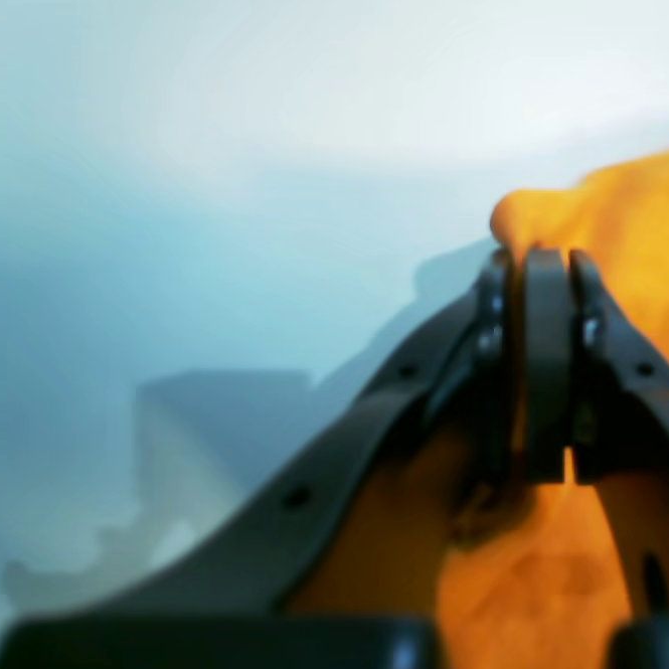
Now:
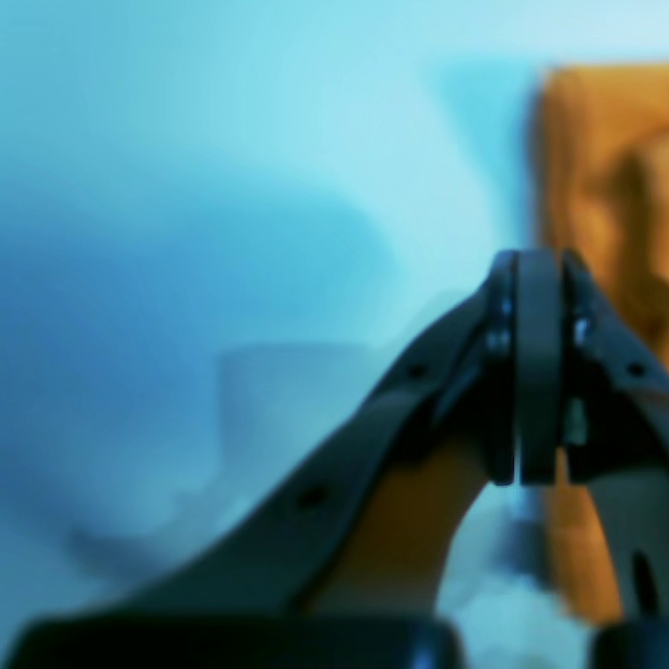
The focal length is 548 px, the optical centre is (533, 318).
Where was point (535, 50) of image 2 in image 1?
[383, 300]
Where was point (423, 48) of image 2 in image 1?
[273, 309]
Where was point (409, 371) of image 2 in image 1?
on the gripper
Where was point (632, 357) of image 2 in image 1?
on the gripper
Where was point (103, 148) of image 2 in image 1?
out of view
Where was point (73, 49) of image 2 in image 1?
out of view
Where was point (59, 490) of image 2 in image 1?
out of view
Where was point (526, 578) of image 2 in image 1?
out of view
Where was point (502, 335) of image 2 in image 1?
on the gripper
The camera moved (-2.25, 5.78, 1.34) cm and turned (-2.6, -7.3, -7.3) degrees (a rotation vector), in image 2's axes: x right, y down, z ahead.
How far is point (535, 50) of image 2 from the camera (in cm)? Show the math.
Same point in image 1: (383, 300)
Lens distortion: small
Corrected for the turn = (383, 300) rotated by (2.6, 7.3, 7.3) degrees = (460, 262)
Shift in y = 262 − 50 = 212 px
Pixels from centre = 262 − 318 = -56 px
Depth = (focal length × move down − pixels from centre × move ahead) ÷ shift = (548 × 5.78 − (-56) × 1.34) ÷ 212 = (3167.44 − (-75.04)) ÷ 212 = 3242.48 ÷ 212 = 15.3 cm
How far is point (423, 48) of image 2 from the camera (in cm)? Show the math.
Same point in image 1: (273, 309)
Lens distortion: small
Corrected for the turn = (273, 309) rotated by (2.6, 7.3, 7.3) degrees = (358, 258)
Shift in y = 258 − 48 = 210 px
Pixels from centre = 258 − 318 = -60 px
Depth = (focal length × move down − pixels from centre × move ahead) ÷ shift = (548 × 5.78 − (-60) × 1.34) ÷ 210 = (3167.44 − (-80.4)) ÷ 210 = 3247.84 ÷ 210 = 15.5 cm
